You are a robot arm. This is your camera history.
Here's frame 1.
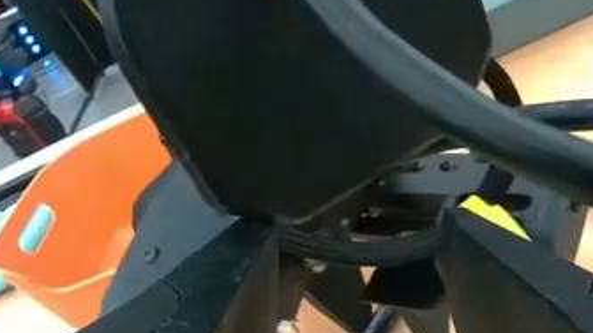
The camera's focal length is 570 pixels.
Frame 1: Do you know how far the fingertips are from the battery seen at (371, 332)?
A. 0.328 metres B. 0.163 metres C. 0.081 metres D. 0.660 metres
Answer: B
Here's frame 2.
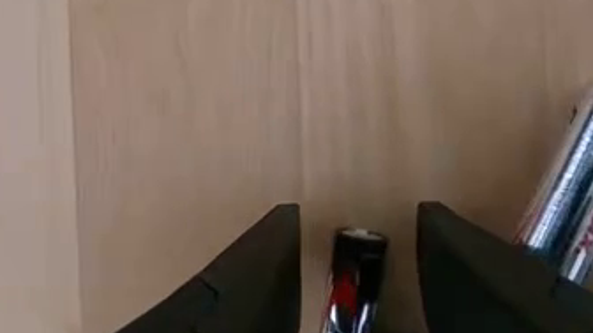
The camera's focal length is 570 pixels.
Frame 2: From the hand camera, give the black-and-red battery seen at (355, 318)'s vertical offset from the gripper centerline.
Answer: down 0.011 metres
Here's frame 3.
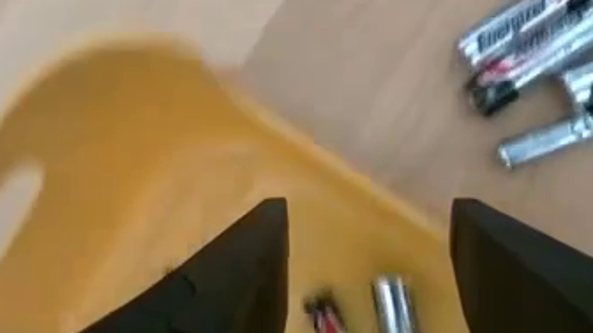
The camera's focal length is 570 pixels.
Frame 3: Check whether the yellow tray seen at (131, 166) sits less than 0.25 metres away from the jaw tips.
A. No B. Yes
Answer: B
